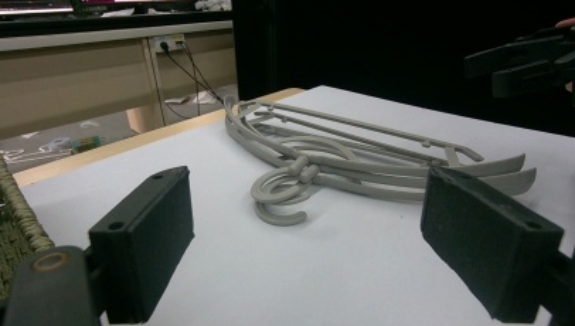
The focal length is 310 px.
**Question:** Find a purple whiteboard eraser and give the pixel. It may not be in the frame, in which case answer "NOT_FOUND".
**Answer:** NOT_FOUND

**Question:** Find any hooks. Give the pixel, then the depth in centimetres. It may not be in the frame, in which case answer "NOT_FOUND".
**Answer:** [283, 194], 32.2 centimetres

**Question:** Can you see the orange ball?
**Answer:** No.

